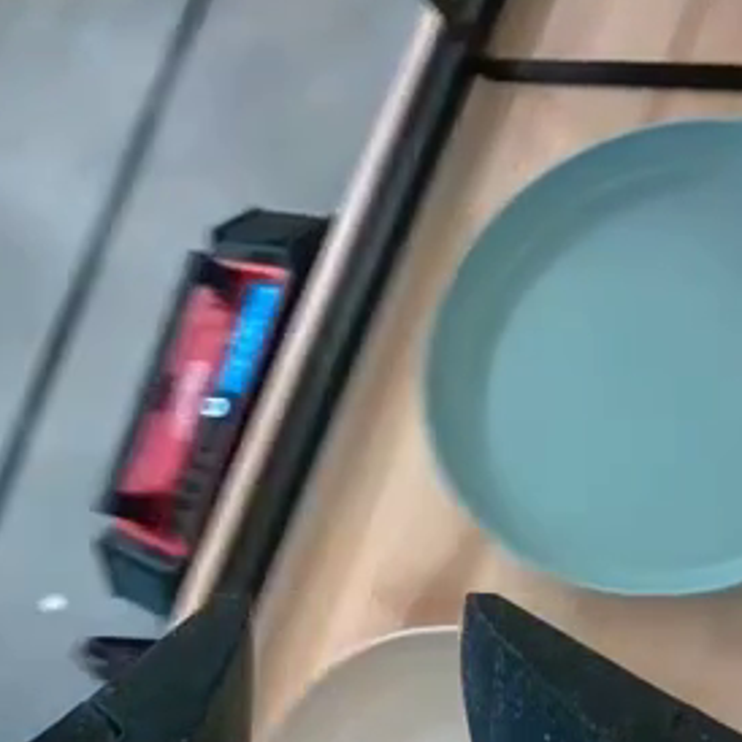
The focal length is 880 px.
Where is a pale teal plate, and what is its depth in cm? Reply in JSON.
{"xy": [697, 337], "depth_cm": 33.7}
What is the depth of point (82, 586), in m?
1.719
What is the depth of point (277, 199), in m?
1.655
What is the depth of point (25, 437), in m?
1.924
